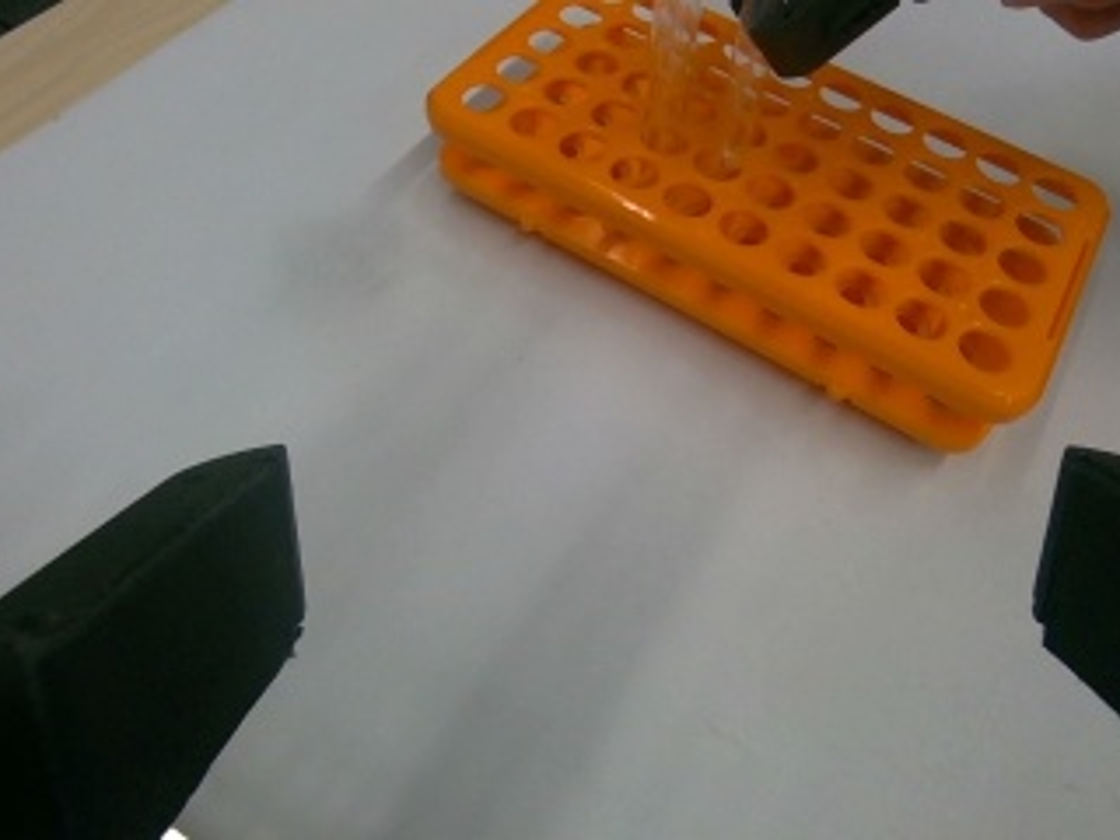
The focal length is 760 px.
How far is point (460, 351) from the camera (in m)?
0.289
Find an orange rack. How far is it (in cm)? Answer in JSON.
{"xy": [880, 253], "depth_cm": 27.6}
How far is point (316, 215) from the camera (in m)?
0.317
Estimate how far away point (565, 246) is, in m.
0.301
